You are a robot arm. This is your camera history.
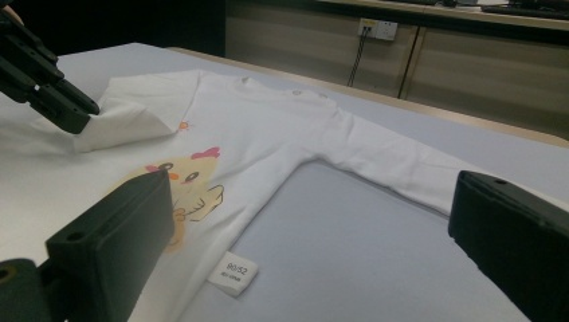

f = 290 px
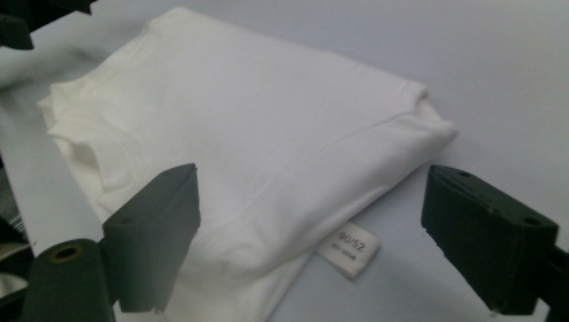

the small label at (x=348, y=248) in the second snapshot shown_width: 2 centimetres
